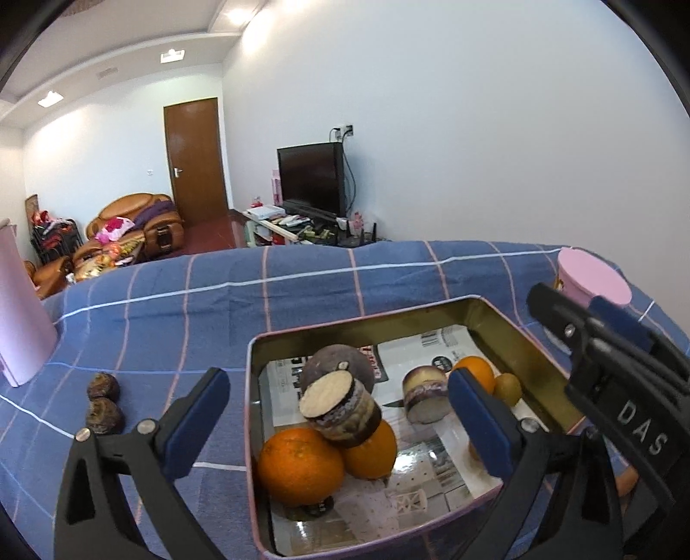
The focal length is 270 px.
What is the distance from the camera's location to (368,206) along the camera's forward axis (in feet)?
4.814

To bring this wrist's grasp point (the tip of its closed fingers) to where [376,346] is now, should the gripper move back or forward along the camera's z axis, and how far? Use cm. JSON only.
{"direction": "forward", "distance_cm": 8.9}

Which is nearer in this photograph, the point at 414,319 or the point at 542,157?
the point at 414,319

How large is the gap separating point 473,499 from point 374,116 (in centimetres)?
151.7

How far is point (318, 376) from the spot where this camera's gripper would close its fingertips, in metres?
0.031

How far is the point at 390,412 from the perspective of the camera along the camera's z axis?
174 mm

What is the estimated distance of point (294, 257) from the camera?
26.7 cm

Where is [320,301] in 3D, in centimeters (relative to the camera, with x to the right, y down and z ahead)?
(-1.6, 0.7, 25.0)

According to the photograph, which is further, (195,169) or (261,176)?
(195,169)

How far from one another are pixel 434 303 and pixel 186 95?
4.608 metres

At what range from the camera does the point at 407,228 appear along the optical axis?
1285 millimetres

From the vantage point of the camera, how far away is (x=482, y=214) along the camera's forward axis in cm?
92.5

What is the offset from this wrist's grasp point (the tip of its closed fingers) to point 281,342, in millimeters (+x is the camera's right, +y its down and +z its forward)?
(-41, 1, 62)

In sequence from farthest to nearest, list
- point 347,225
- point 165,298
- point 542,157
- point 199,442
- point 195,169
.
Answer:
point 195,169 > point 347,225 > point 542,157 > point 165,298 > point 199,442

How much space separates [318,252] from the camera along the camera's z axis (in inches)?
10.66

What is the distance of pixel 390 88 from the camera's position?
1.012m

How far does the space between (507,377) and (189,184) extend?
438.5cm

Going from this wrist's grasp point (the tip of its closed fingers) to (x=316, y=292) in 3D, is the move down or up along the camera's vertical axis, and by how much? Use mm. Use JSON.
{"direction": "up", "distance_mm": 37}

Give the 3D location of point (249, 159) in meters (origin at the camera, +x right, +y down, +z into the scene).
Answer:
(-1.062, -1.625, 2.752)

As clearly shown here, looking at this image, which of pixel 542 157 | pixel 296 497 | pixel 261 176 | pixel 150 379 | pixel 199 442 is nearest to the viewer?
pixel 199 442

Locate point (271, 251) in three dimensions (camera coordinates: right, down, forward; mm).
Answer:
(-70, -46, 274)

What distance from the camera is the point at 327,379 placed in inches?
5.33

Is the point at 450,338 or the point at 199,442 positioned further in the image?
the point at 450,338

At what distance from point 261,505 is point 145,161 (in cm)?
439.2

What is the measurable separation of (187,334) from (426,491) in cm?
24.7

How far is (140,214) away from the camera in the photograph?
254.5 centimetres

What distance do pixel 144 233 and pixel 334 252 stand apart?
312.6 centimetres
